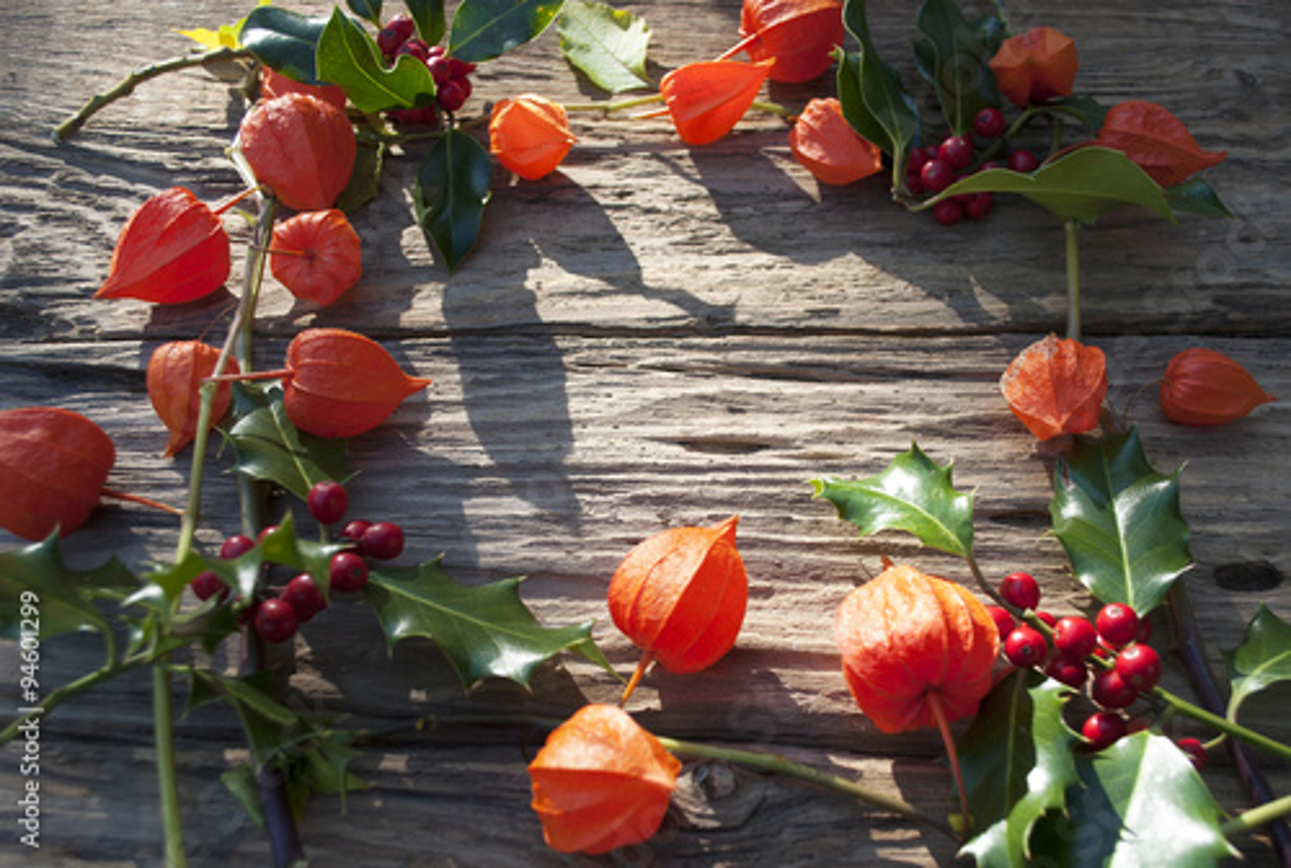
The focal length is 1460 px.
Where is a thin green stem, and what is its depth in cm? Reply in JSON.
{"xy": [804, 776], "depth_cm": 41.8}
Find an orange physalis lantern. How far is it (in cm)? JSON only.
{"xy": [682, 598], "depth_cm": 42.0}
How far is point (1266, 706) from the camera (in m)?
0.432
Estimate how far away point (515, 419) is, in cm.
49.4
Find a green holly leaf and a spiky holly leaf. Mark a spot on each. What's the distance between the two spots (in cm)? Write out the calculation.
Green holly leaf: pixel (1072, 184), depth ≈ 47.6 cm
Spiky holly leaf: pixel (471, 623), depth ≈ 42.6 cm
Offset in the image plane ≈ 23.4 cm
Depth offset = 47.6 − 42.6 = 5.0 cm
Straight-line distance = √(offset in the image plane² + depth offset²) = √(23.4² + 5.0²) = 23.9 cm
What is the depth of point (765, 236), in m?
0.531
